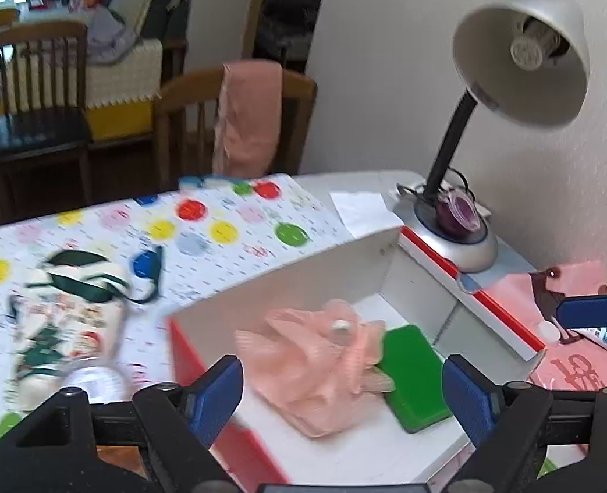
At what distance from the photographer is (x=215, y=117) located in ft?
3.669

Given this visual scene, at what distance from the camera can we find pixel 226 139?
3.548 ft

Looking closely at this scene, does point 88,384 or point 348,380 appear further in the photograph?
point 348,380

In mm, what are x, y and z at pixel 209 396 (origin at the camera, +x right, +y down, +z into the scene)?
(-26, 40, 111)

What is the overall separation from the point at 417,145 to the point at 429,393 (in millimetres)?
613

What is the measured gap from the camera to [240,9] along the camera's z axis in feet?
6.099

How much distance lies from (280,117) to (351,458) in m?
0.968

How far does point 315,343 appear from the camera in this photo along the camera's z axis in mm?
353

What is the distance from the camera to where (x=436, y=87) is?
803 millimetres

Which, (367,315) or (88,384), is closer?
(88,384)

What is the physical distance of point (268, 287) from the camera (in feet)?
1.290

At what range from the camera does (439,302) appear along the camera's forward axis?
459 mm

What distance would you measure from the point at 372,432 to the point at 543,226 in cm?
50.0

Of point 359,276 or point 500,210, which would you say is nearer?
point 359,276

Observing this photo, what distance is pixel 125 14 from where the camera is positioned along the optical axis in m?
1.752

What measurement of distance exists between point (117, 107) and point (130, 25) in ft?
1.283

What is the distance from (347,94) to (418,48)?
0.833ft

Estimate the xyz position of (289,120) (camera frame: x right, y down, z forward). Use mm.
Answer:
(-42, -346, 1170)

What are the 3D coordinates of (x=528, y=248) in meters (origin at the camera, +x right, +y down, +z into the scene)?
(0.402, 0.001, 0.710)

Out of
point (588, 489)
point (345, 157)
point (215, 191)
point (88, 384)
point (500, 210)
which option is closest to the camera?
point (588, 489)

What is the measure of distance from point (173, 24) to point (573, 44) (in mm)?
1891

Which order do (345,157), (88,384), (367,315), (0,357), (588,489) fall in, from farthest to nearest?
(345,157)
(367,315)
(0,357)
(88,384)
(588,489)

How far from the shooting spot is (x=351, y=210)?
668 millimetres
